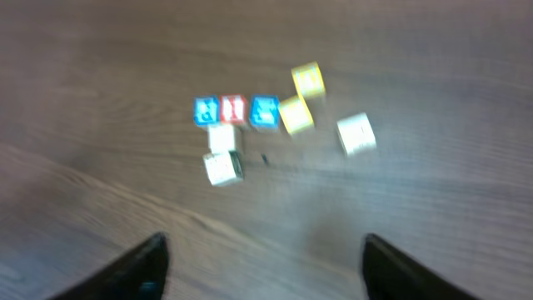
Measured from the fingertips, the block seen at (356,134) is 20.6cm away.
Measured against the claw, the red-sided cube lies left.
Along the camera's viewing axis, the red-sided cube is 31.3cm out.
